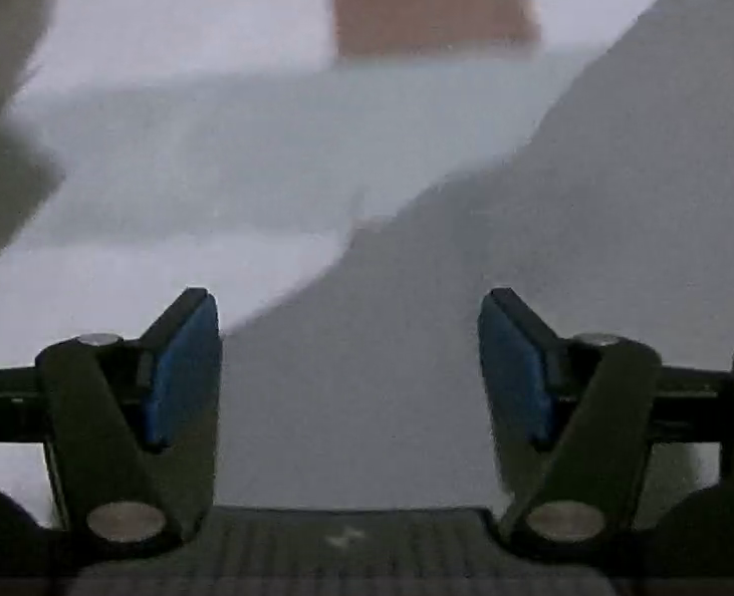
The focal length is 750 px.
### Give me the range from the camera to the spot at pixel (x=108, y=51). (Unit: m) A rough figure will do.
0.24 m

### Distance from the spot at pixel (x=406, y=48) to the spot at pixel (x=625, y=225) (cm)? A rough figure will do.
9 cm

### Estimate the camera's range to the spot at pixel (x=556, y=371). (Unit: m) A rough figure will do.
0.10 m

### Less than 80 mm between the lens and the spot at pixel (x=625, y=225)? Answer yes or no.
no

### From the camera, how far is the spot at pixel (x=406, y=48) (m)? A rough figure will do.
0.23 m

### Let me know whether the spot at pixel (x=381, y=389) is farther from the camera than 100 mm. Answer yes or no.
yes

